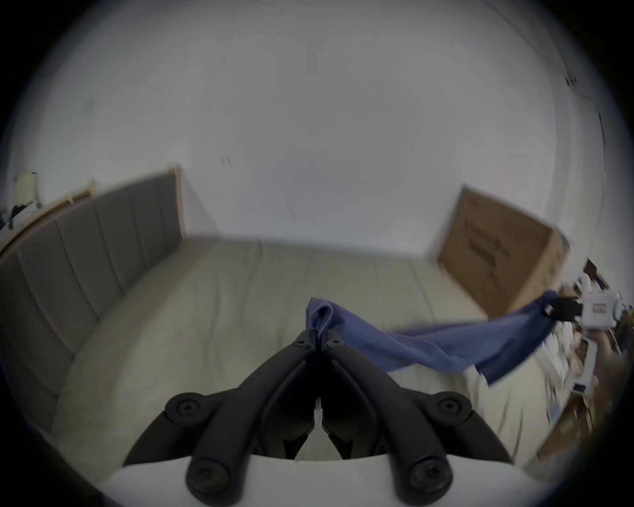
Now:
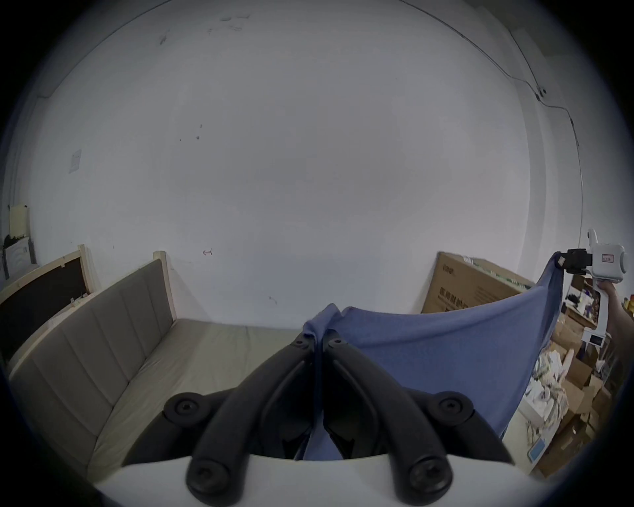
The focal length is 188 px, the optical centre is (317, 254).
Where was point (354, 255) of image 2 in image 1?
[378, 168]
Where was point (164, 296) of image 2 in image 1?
[174, 209]
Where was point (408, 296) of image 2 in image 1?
[431, 223]
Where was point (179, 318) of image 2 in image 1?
[187, 235]
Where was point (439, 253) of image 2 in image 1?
[464, 186]
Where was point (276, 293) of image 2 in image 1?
[294, 202]
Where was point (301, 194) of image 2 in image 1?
[326, 102]
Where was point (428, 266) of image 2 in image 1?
[452, 197]
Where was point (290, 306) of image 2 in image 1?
[308, 218]
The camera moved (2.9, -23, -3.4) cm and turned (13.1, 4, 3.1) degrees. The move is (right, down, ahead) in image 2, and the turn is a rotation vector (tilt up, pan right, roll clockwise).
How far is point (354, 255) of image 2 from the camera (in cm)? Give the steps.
Match in image 1: (378, 168)
Lens distortion: too large to triangulate
Depth ≈ 91.0 cm
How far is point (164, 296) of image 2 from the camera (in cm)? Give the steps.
Match in image 1: (174, 209)
Lens distortion: too large to triangulate
Depth ≈ 74.3 cm
